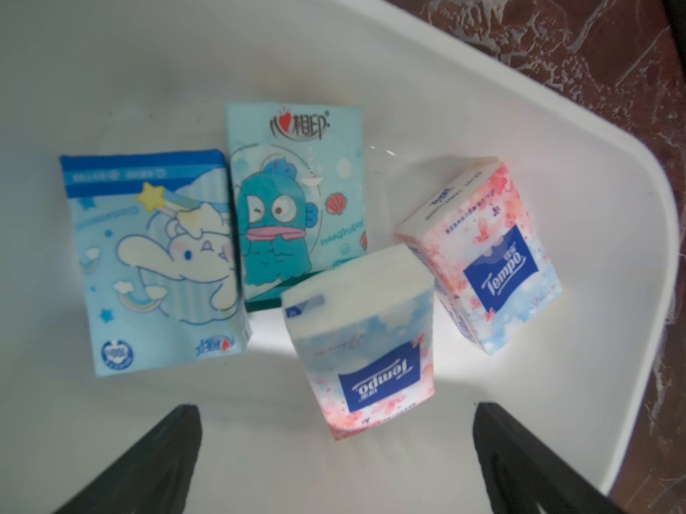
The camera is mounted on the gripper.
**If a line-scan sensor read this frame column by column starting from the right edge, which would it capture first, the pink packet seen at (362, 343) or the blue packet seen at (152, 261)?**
The pink packet

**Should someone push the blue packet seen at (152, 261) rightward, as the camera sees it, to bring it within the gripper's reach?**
Yes

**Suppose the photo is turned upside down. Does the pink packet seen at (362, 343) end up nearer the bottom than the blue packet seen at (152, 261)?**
No

